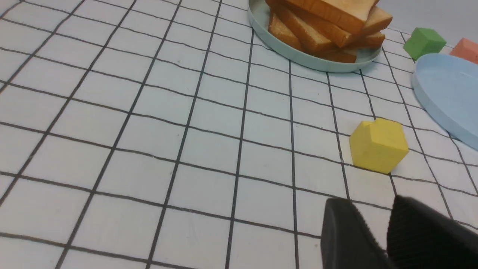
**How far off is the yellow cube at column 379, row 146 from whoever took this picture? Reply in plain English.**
From the lens, the yellow cube at column 379, row 146 is about 30.5cm away.

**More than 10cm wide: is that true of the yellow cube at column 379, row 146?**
No

